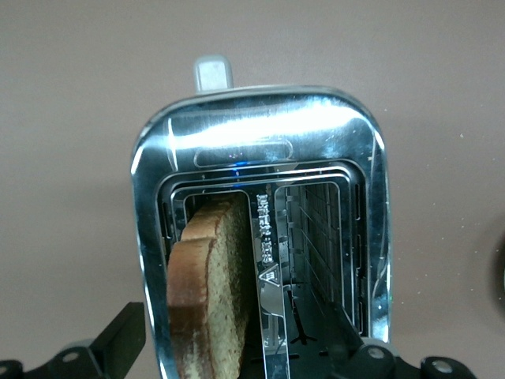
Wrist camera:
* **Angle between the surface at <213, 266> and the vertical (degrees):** 8
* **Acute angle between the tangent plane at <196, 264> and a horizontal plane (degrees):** 47
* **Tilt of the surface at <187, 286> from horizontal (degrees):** 30
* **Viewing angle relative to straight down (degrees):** 9
